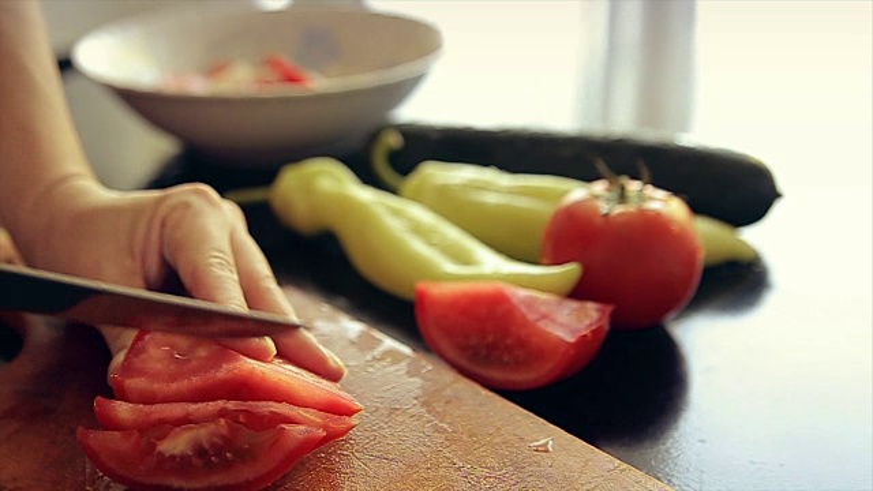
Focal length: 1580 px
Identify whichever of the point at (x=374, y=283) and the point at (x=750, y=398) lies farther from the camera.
the point at (x=374, y=283)

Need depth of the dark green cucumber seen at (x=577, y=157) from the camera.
32.9 inches

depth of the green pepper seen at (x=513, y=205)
30.3 inches

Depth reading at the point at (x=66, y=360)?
25.6 inches

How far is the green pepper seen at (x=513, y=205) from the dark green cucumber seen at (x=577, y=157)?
3.2 inches

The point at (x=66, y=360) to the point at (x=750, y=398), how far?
11.0 inches

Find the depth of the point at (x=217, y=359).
22.3 inches

